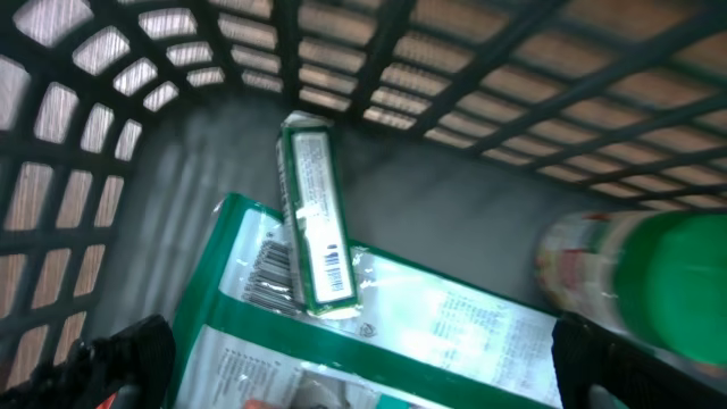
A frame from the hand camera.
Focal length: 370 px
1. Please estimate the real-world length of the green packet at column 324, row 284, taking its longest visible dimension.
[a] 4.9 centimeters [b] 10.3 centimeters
[b] 10.3 centimeters
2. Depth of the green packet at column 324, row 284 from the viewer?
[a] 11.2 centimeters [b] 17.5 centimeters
[b] 17.5 centimeters
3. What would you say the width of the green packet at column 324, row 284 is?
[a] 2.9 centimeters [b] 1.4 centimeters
[a] 2.9 centimeters
